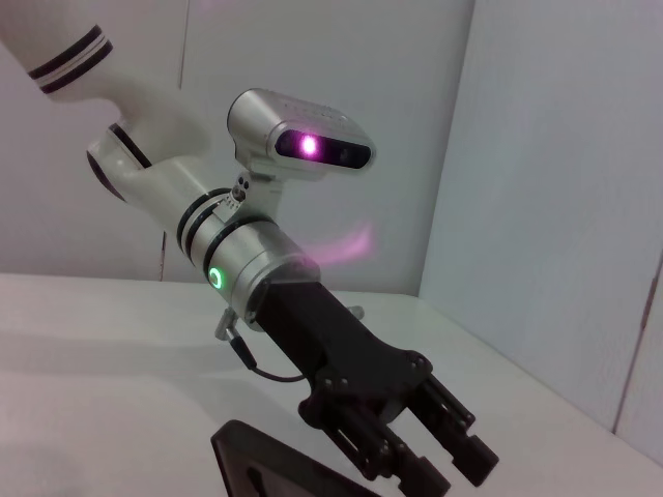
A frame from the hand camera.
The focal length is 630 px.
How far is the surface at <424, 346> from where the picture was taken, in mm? 760 millimetres
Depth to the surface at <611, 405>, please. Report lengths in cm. 64.5 centimetres
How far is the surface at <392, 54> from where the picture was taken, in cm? 83.7 centimetres
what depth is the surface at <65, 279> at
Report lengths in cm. 73.9 centimetres
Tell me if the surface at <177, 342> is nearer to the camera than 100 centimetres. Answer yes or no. yes
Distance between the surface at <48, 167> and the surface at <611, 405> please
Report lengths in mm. 667 millimetres
